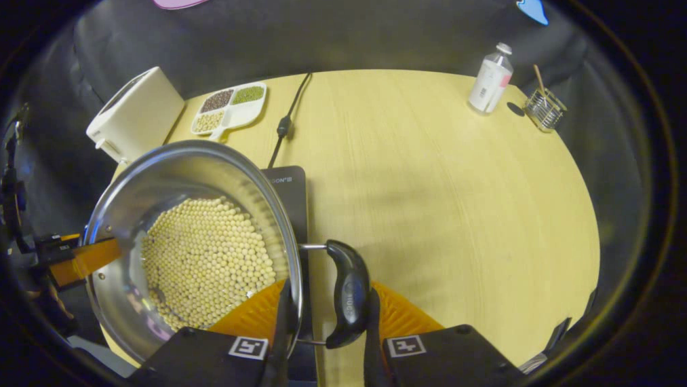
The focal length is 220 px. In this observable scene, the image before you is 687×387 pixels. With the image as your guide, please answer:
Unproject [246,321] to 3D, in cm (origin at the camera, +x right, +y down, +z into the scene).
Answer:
(-4.8, 7.5, 8.5)

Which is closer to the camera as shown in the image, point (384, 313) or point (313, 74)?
point (384, 313)

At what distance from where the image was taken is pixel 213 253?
0.211 meters

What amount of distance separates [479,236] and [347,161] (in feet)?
0.706

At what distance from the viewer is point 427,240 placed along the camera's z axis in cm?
24.2

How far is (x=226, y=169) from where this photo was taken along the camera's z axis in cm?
18.2

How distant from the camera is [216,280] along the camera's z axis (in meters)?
0.196

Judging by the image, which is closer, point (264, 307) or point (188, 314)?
point (264, 307)

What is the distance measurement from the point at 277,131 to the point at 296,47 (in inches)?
10.73

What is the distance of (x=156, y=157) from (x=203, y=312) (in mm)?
207

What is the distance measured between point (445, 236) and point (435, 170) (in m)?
0.108

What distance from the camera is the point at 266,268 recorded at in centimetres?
20.4

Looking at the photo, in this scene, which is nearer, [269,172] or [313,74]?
[269,172]

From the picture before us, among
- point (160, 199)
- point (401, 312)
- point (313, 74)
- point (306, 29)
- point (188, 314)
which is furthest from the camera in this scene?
point (313, 74)

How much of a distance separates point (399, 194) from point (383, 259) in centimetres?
9.6

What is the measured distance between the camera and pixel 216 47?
13.00 inches

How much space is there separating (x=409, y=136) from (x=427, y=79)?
24.2cm

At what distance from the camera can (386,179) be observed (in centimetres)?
28.7

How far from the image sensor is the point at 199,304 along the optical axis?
0.178 meters

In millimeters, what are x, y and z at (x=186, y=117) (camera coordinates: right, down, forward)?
(-369, -208, 393)

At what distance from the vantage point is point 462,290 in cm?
20.6

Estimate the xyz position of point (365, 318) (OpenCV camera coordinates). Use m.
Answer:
(0.015, 0.084, 0.109)

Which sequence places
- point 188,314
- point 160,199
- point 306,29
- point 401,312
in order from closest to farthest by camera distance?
point 401,312, point 188,314, point 160,199, point 306,29
